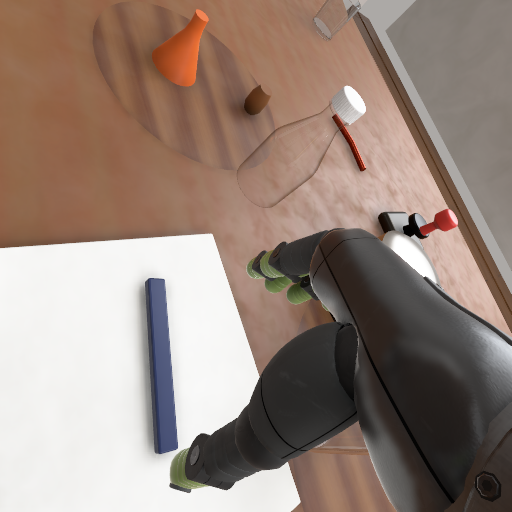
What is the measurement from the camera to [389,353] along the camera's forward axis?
0.08 meters

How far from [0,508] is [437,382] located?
239 millimetres

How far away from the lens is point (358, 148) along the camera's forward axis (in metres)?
0.68

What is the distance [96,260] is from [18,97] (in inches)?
6.41

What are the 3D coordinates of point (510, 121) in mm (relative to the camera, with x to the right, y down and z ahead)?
(2623, -1386, 3476)

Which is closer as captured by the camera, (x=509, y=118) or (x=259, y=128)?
(x=259, y=128)

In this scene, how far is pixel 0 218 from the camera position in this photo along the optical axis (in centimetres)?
24.8

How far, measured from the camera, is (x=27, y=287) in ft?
0.76

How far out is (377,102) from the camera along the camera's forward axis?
0.85m

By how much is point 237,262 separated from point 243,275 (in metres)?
0.02

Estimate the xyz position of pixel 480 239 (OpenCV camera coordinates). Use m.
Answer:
(2.231, -0.164, 3.353)

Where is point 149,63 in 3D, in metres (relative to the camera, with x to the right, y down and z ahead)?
(-0.128, -0.231, 0.405)

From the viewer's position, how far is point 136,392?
0.25 m

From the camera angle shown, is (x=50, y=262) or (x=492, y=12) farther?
(x=492, y=12)

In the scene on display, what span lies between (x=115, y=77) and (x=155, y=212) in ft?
0.54

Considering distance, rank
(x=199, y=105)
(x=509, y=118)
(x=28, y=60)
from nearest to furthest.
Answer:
(x=28, y=60) < (x=199, y=105) < (x=509, y=118)

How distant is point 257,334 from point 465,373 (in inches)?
11.36

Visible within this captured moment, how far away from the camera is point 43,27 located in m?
0.34

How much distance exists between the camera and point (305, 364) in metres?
0.10

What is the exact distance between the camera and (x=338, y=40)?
0.86 metres

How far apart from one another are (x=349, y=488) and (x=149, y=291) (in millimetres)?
282

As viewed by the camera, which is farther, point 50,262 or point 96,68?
point 96,68

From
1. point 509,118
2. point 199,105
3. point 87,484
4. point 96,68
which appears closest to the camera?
point 87,484
